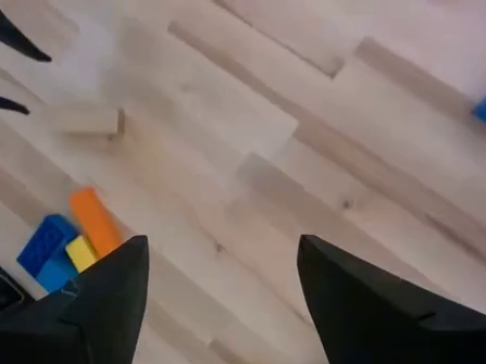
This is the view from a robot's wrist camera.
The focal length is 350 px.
Next: overall length of the blue brick located at (x=55, y=233).
A) 17 millimetres
B) 9 millimetres
C) 67 millimetres
D) 34 millimetres
C) 67 millimetres
Work out how far the blue brick located at (x=55, y=233) is from the camera's viewpoint.
A) 358 millimetres
B) 182 millimetres
A) 358 millimetres
Next, the distance between the blue brick located at (x=55, y=233) and the orange bar located at (x=87, y=206).
A) 43 millimetres
B) 15 millimetres
C) 26 millimetres
A) 43 millimetres
